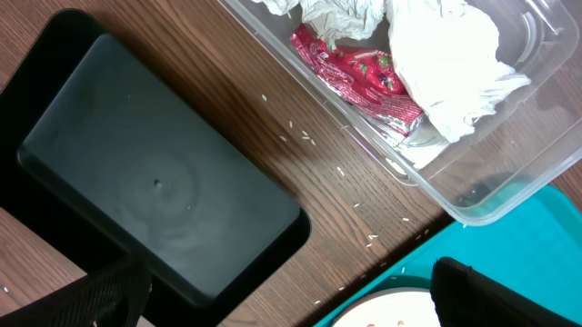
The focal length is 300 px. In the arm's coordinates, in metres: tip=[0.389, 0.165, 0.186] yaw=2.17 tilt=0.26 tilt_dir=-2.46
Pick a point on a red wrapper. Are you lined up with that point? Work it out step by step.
Red wrapper: at (355, 69)
Where the gripper would land: (294, 160)
Offset right in the picture ≈ 0.047 m
Offset up in the picture ≈ 0.081 m
Picture right, in the arm's axes = (cos(yaw), sin(yaw)) = (cos(2.17), sin(2.17)) = (-0.564, 0.826)
Picture up, in the arm's axes = (-sin(yaw), cos(yaw)) = (-0.826, -0.564)
Move = offset right × picture right + offset up × picture up = 0.047 × (-0.564, 0.826) + 0.081 × (-0.826, -0.564) = (-0.093, -0.007) m
New position = tip + move = (0.389, 0.165) + (-0.093, -0.007) = (0.296, 0.158) m
Distance to move = √((-0.093)² + (-0.007)²) = 0.093 m
Lined up (within 0.02 m)? 0.093 ≥ 0.02, so no
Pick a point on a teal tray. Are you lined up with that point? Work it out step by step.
Teal tray: at (522, 250)
Where the gripper would land: (294, 160)
Offset right in the picture ≈ 0.227 m
Offset up in the picture ≈ -0.085 m
Picture right, in the arm's axes = (cos(yaw), sin(yaw)) = (cos(2.17), sin(2.17)) = (-0.564, 0.826)
Picture up, in the arm's axes = (-sin(yaw), cos(yaw)) = (-0.826, -0.564)
Move = offset right × picture right + offset up × picture up = 0.227 × (-0.564, 0.826) + (-0.085) × (-0.826, -0.564) = (-0.058, 0.235) m
New position = tip + move = (0.389, 0.165) + (-0.058, 0.235) = (0.331, 0.400) m
Distance to move = √((-0.058)² + 0.235²) = 0.242 m
Lined up (within 0.02 m)? 0.242 ≥ 0.02, so no
